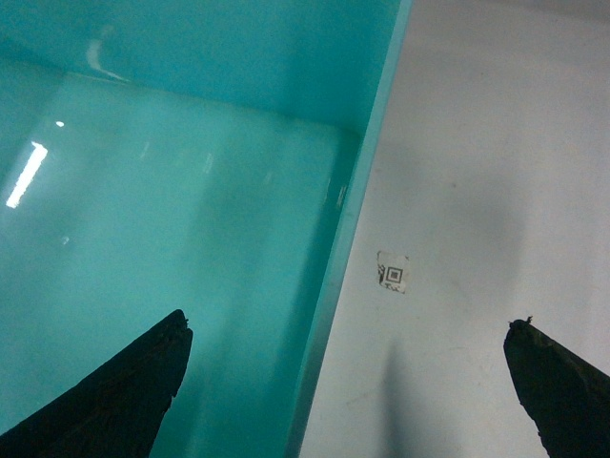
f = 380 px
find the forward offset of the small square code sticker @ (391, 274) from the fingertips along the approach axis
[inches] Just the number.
3.3
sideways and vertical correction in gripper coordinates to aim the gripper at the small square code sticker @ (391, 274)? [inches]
1.2 to the right; 1.7 down
